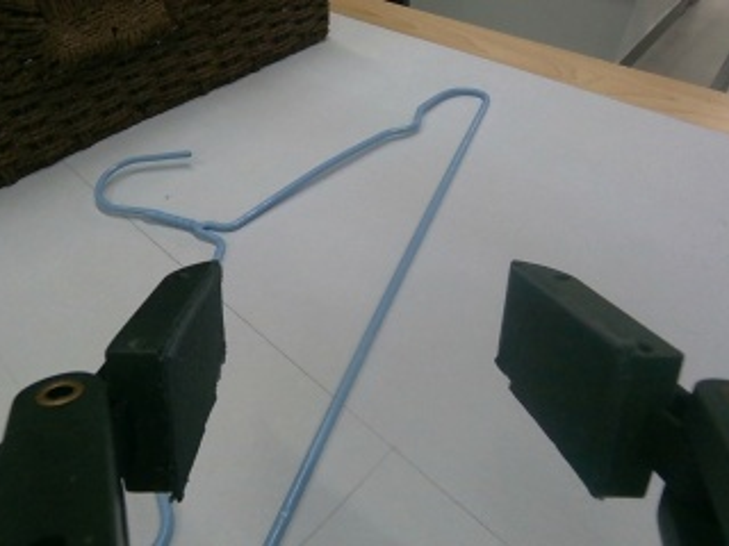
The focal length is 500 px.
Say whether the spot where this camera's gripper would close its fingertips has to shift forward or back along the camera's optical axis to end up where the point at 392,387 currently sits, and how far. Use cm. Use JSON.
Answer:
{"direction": "forward", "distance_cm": 9.4}

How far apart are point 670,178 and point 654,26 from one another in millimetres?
1793

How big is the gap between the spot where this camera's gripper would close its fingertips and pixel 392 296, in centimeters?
12.7

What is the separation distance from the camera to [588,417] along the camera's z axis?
0.082 meters

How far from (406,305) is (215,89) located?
0.830 ft

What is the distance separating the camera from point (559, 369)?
0.293ft

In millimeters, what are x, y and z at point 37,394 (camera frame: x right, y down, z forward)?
(-45, 17, 64)

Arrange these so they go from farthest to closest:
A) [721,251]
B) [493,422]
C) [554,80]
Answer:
[554,80]
[721,251]
[493,422]

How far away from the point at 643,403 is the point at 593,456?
0.012 meters

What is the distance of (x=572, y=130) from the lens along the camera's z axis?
336mm

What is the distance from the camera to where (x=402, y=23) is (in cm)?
49.9

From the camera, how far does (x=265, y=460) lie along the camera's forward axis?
0.605ft

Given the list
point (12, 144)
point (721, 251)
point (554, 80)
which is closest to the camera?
point (721, 251)

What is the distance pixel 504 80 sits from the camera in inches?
15.05

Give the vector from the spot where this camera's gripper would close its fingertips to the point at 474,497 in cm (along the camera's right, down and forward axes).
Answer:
(4.0, 7.3, 6.5)

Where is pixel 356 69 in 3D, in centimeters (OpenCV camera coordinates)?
(-0.7, -16.4, 39.7)

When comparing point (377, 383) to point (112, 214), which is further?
point (112, 214)

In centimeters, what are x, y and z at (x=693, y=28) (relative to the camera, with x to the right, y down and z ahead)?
(119.7, -89.8, 192.2)

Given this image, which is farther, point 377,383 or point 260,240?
point 260,240

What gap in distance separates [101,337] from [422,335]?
0.148 meters

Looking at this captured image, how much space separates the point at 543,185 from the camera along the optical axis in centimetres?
29.7

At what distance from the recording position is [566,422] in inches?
3.46

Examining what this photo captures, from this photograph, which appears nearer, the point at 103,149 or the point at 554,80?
the point at 103,149

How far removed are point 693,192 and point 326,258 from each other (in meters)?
0.209

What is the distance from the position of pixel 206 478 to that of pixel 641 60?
6.645ft

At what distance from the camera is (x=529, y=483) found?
182mm

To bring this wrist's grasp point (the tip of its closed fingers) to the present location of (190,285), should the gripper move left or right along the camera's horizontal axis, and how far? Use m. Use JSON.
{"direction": "left", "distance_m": 0.030}
